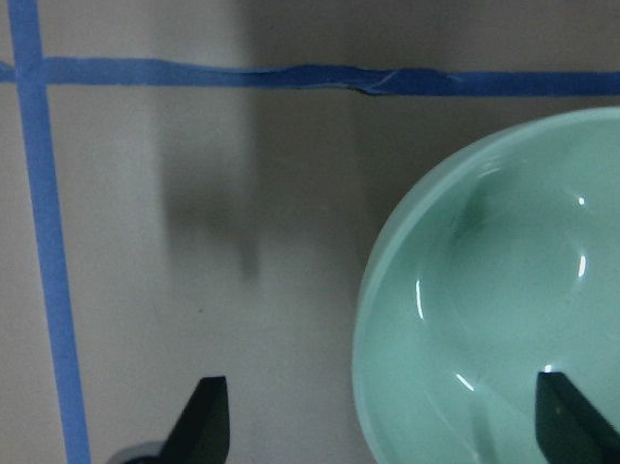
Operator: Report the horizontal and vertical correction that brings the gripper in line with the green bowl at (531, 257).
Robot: 6.9 centimeters to the right, 2.8 centimeters up.
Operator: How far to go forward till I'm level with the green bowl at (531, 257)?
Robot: 5.9 centimeters.
